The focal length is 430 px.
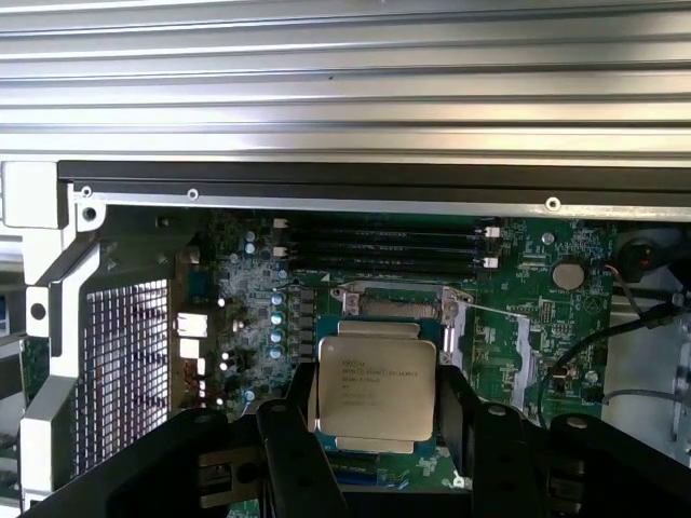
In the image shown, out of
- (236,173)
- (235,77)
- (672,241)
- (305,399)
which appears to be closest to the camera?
(305,399)

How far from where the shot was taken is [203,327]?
310 mm

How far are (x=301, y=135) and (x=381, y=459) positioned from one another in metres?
0.261

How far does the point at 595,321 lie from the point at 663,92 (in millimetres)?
168

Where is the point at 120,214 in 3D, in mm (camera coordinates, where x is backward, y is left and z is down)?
(-198, 105, -23)

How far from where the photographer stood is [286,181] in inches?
6.48

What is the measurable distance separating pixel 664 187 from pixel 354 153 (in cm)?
22.6

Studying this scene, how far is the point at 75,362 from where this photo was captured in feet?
0.676

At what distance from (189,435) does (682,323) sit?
0.336 metres

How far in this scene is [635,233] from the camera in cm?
29.6

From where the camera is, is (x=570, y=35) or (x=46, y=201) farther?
(x=570, y=35)

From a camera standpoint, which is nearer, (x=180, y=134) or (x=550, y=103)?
(x=550, y=103)

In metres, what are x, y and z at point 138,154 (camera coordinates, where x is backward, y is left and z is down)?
(-0.360, 0.176, -0.093)

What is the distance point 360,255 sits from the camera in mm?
314

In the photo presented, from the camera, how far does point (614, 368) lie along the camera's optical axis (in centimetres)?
30.3

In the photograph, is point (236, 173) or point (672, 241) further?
point (672, 241)

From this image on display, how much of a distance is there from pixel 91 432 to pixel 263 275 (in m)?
0.152

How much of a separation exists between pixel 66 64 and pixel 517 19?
380mm

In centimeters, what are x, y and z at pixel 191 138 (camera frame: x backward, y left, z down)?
(-35.5, 12.9, -10.5)

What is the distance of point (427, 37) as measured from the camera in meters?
0.320

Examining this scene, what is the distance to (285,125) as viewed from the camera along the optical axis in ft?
1.126

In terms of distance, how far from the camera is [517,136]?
1.029ft

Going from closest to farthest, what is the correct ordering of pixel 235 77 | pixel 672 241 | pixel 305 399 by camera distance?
pixel 305 399 < pixel 672 241 < pixel 235 77
